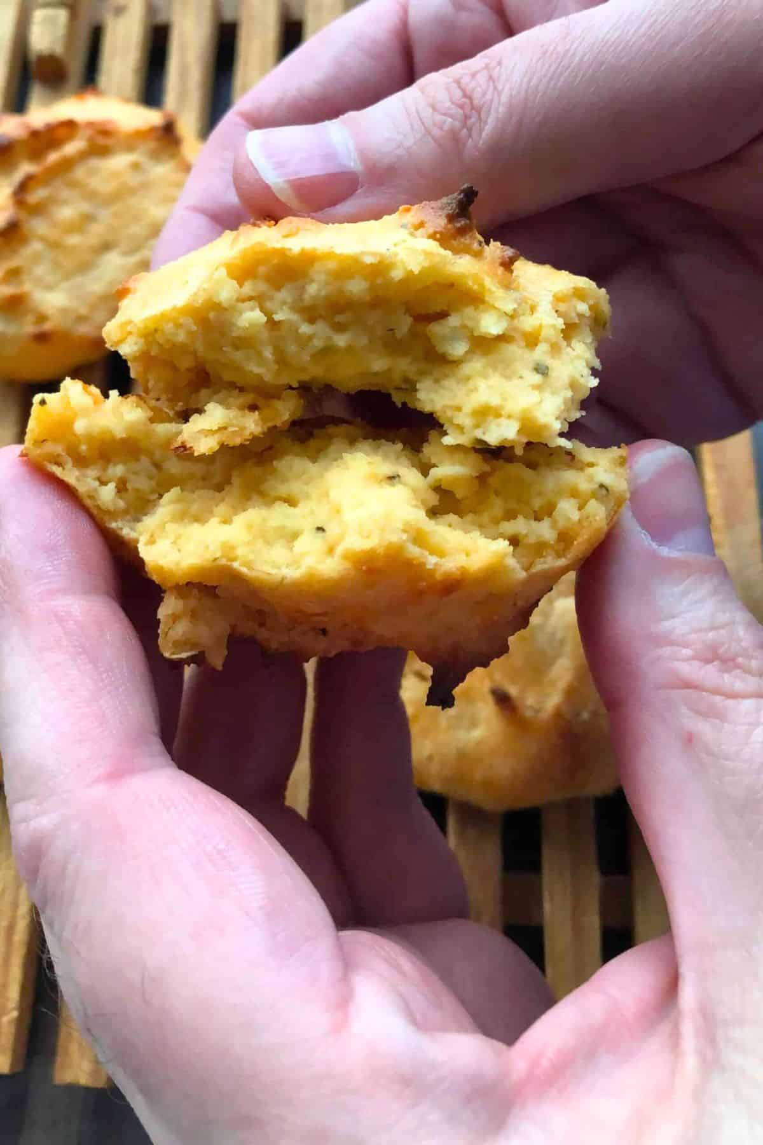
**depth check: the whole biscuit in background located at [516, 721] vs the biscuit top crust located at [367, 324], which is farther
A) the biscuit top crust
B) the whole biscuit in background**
B

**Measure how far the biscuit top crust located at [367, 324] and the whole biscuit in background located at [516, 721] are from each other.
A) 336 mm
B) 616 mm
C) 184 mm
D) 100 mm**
D

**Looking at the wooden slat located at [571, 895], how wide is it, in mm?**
10 mm.

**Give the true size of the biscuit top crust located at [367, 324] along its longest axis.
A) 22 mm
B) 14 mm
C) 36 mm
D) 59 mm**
D

